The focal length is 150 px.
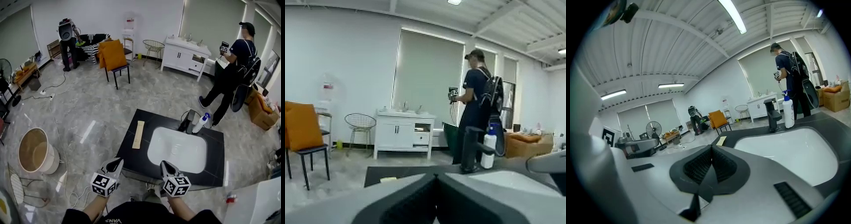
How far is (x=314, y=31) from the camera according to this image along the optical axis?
2.392 metres

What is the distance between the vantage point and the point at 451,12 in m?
2.759

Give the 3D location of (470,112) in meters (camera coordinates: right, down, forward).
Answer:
(0.459, 0.008, 1.501)

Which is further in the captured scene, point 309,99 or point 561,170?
point 309,99

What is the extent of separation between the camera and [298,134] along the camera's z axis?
1.286m

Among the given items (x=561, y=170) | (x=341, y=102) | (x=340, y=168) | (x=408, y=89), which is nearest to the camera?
(x=561, y=170)

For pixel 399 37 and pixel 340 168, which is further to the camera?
pixel 399 37

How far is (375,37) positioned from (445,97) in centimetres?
199.0

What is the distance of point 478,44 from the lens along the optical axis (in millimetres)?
3498

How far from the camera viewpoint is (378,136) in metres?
2.422

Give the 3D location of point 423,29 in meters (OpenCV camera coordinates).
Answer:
(-0.061, -1.886, 3.117)

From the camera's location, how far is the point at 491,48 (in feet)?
11.893

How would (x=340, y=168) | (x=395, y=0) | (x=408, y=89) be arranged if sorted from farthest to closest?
(x=408, y=89) > (x=395, y=0) > (x=340, y=168)

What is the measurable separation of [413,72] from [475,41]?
1.815 metres

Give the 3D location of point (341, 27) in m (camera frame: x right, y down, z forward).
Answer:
(-1.717, -1.688, 2.569)

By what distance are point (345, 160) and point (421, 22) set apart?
10.480 feet

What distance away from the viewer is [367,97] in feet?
9.250

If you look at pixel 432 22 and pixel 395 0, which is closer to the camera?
pixel 395 0

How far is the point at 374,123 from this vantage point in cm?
287.9

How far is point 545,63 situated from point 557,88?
98.1cm

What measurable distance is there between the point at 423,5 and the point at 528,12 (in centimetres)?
211.3

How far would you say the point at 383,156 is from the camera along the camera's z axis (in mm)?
2604

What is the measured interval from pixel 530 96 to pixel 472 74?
3.740m
